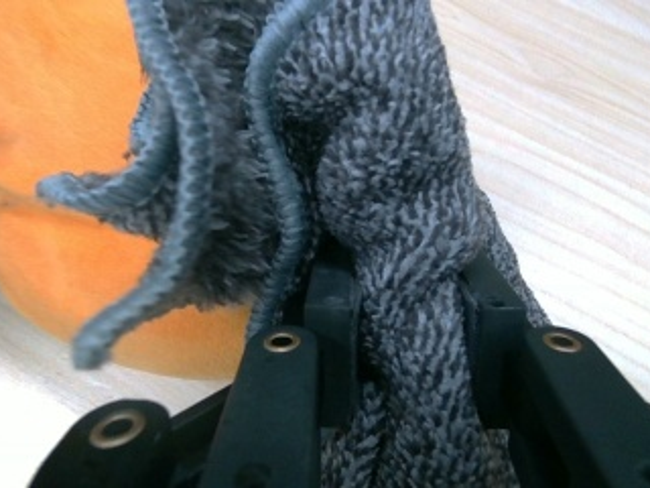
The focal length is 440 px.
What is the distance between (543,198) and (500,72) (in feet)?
0.246

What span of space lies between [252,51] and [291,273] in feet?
0.135

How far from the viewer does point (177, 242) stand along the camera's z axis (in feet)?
0.278

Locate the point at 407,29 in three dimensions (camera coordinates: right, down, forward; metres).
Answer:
(0.014, -0.036, 0.072)

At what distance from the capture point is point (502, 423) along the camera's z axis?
2.90 inches

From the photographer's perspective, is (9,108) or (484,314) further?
(9,108)

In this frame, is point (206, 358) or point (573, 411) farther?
point (206, 358)

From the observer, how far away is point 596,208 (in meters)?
0.191

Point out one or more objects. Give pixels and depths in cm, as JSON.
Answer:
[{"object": "orange plush toy", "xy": [19, 112], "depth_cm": 9.5}, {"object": "bunched grey towel", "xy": [384, 184], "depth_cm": 7.5}]

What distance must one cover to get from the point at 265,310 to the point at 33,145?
58mm

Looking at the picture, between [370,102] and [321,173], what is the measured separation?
0.015 metres

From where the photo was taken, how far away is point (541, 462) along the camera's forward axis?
5.9 centimetres

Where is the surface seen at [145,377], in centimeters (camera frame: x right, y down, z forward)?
(-6.4, 4.8, 16.3)

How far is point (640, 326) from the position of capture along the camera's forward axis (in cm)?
17.0

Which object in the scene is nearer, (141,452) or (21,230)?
(141,452)

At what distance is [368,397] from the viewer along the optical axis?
79 millimetres

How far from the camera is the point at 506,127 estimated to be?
0.685ft

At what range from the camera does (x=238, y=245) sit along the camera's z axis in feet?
0.293
